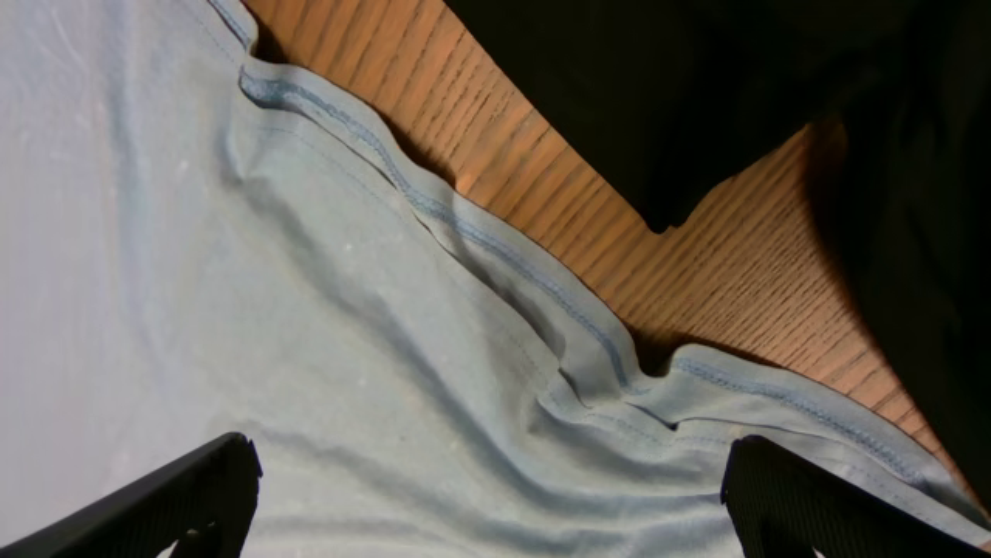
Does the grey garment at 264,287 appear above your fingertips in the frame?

Yes.

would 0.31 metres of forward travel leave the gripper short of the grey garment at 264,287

no

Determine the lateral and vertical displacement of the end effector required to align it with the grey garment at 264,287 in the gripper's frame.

It's 0.110 metres left and 0.033 metres down in the gripper's frame.

